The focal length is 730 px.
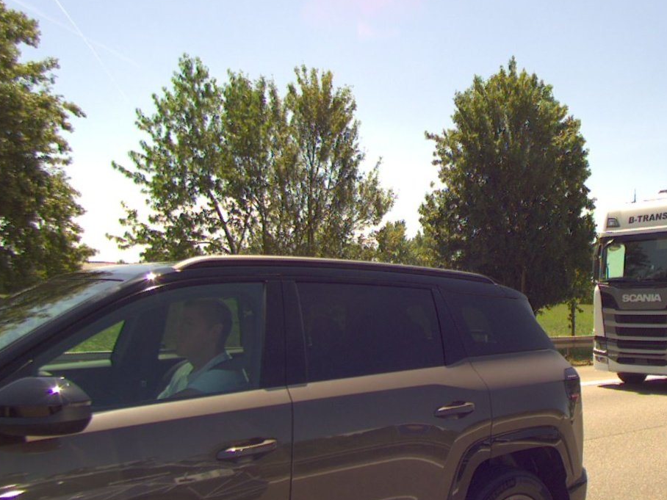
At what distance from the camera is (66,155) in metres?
19.1

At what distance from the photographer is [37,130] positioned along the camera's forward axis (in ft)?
55.9

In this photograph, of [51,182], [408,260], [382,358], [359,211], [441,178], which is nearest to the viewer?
[382,358]

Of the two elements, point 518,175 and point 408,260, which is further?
point 518,175

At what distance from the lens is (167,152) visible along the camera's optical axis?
21.1 metres

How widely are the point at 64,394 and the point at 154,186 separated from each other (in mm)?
17064

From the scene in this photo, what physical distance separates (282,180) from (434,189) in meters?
8.68

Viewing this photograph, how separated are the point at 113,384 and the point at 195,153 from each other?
1659 centimetres

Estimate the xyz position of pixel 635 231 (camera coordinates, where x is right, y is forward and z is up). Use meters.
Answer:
(5.84, 13.66, 0.35)

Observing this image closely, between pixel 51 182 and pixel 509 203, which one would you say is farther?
pixel 509 203

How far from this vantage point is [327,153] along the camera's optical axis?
69.0 feet

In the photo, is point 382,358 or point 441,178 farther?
point 441,178

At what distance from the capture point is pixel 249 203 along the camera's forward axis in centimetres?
2227

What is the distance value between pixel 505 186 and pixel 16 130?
1518cm

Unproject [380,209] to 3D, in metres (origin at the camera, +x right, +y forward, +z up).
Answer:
(1.44, 21.92, 1.15)

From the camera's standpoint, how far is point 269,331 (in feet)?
8.69

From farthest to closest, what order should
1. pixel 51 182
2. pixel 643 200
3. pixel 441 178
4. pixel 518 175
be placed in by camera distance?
pixel 441 178
pixel 518 175
pixel 51 182
pixel 643 200

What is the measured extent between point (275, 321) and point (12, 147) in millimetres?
15040

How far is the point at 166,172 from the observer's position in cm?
2155

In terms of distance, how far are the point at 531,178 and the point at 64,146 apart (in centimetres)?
1482

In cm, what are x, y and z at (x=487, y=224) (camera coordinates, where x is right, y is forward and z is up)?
(632, 2951, 103)

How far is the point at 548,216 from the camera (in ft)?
82.5

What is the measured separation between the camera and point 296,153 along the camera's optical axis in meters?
23.9
